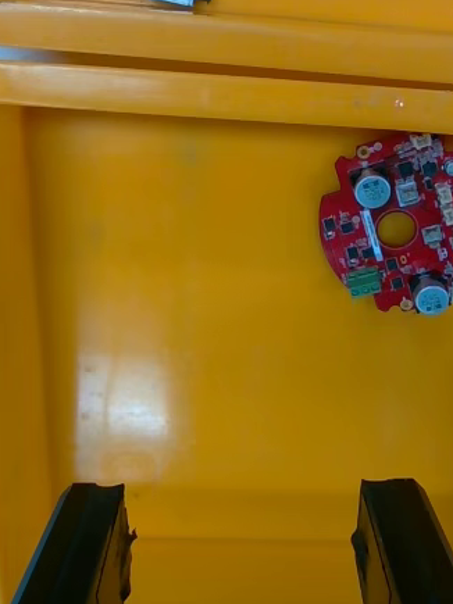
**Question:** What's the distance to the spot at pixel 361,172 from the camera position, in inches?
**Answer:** 9.7 inches

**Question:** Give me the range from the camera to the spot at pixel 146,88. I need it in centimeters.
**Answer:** 18.5 centimeters

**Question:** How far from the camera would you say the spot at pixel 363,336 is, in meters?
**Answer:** 0.299 meters

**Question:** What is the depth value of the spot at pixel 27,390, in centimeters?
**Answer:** 29.2 centimeters

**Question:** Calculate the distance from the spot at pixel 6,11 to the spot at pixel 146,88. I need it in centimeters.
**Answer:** 5.1 centimeters

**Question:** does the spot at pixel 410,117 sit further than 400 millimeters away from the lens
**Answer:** no

